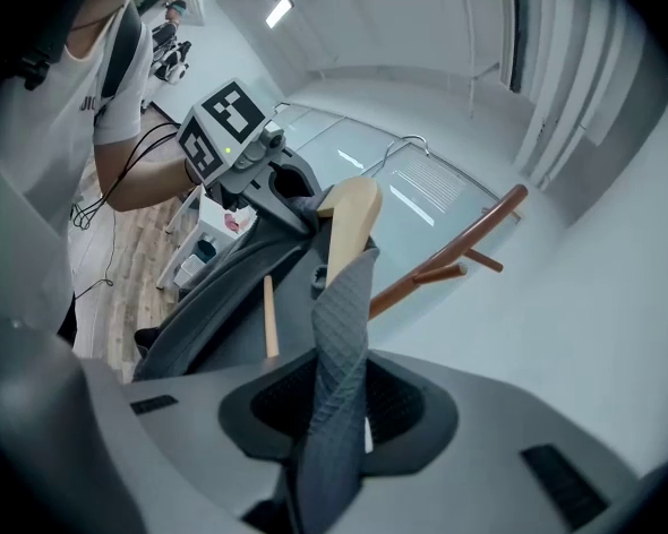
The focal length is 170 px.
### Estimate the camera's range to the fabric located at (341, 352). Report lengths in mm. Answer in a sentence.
From where the picture was taken, the fabric located at (341, 352) is about 84 mm away.

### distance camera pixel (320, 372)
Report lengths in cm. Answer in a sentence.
The depth of pixel (320, 372) is 8.1 cm.

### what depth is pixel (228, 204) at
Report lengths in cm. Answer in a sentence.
The camera is separated from pixel (228, 204) by 18.1 cm.

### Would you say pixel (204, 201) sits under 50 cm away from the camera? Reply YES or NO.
NO

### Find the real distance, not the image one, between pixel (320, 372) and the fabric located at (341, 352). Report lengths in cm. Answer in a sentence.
Measured in 3D, the distance from pixel (320, 372) to the fabric located at (341, 352) is 1.6 cm.

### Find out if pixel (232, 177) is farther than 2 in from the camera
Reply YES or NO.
YES

